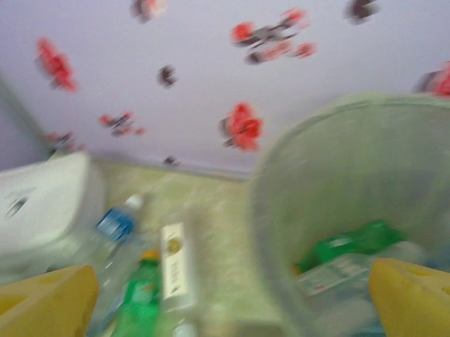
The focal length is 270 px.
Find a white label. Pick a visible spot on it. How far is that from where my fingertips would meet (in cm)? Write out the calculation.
Where the fingertips would meet: at (232, 276), depth ≈ 9.3 cm
White label: at (172, 235), depth ≈ 45.9 cm
Forward = object depth − fingertip depth = 45.9 − 9.3 = 36.6 cm
Right of the fingertips ≈ -9.3 cm
Down from the fingertips ≈ 7.5 cm
Total distance = √(forward² + right² + down²) = √(36.6² + (-9.3)² + 7.5²) = 38.5 cm
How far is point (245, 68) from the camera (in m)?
0.45
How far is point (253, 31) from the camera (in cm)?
40.5
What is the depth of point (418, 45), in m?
0.35
